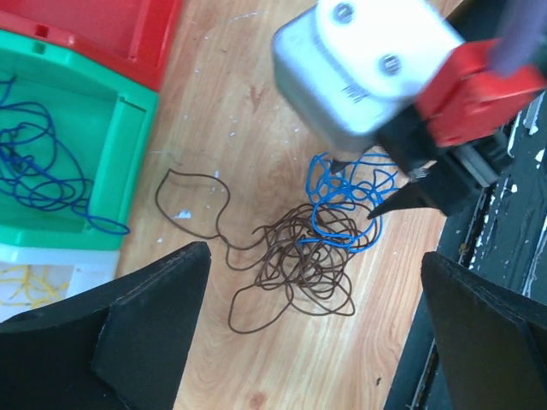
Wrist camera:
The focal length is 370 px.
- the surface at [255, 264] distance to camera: 32cm
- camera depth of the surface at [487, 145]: 14cm
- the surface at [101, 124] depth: 31cm
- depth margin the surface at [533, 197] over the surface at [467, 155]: 20cm
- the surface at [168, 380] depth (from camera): 12cm
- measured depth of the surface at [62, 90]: 31cm
